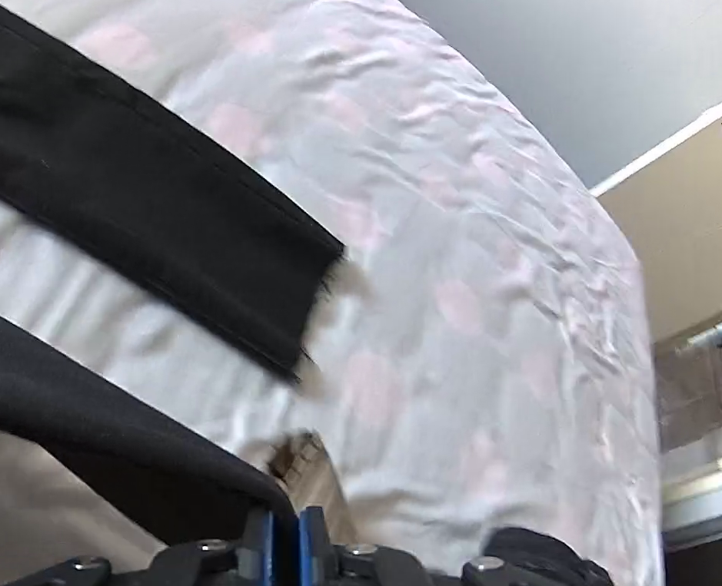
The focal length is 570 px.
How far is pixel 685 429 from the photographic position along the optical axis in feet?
9.177

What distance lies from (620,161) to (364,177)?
1505 mm

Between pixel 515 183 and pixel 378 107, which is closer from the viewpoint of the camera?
pixel 378 107

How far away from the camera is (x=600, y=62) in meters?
1.627

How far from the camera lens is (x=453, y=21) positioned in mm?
1715

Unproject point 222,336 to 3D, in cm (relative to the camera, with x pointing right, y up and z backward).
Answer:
(-10.5, -3.2, -42.3)

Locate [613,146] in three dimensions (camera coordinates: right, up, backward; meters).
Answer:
(0.868, 0.523, -1.776)

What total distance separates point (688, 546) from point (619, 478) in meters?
1.246

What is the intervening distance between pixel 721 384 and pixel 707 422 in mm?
541

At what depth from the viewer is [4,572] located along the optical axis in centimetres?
24.3

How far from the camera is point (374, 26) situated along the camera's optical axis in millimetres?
894

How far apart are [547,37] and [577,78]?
6.51 inches

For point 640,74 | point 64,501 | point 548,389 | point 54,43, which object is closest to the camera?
point 64,501

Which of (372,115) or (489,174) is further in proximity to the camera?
(489,174)

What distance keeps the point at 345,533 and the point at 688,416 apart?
10.617ft

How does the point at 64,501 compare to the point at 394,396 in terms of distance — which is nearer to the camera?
the point at 64,501

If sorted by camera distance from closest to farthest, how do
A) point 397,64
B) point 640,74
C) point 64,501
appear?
point 64,501, point 397,64, point 640,74

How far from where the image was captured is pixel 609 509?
670mm

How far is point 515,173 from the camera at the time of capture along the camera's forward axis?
37.01 inches

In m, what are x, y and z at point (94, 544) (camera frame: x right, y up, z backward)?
(-0.156, -0.147, -0.286)

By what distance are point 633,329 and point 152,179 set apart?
906 mm

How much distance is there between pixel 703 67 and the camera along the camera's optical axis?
1486mm

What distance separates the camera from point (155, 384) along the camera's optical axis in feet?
1.212
